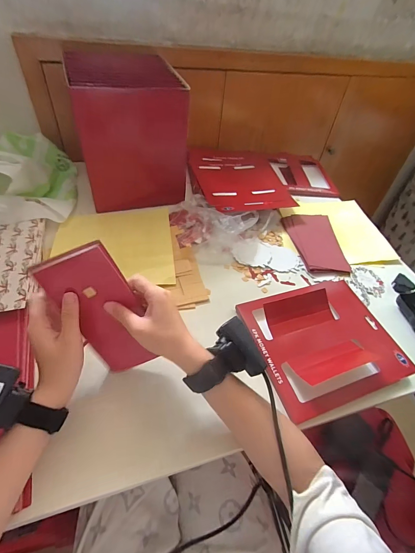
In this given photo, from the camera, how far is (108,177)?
0.582m

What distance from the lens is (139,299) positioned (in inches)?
14.05

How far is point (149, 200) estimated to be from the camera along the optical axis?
63.7cm

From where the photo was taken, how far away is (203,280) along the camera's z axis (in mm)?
526

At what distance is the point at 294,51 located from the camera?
76.3 cm

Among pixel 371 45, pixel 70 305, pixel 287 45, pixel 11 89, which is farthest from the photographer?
pixel 371 45

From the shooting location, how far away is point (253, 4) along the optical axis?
2.102 feet

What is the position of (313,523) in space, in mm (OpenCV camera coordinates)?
(99, 231, 265)

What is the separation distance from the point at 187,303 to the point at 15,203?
1.285 feet

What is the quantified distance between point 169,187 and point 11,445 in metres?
0.513

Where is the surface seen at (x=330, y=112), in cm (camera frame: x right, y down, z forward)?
(38.9, -52.0, 89.1)

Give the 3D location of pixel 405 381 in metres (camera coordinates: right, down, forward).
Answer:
(0.295, 0.157, 0.420)

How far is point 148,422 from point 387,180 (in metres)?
1.279

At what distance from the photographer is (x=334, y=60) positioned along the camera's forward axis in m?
0.805

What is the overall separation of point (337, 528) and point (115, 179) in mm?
624

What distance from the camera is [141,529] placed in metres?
0.394

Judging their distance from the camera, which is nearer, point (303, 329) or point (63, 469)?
point (63, 469)

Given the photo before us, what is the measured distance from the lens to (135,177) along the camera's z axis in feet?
1.969

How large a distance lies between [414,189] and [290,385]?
121.6cm

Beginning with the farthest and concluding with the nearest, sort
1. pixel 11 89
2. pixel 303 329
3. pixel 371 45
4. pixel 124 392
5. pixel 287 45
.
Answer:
pixel 371 45, pixel 287 45, pixel 11 89, pixel 303 329, pixel 124 392

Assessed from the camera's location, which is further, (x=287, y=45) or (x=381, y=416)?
(x=287, y=45)

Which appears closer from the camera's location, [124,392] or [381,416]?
[124,392]

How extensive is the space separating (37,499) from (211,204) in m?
0.539
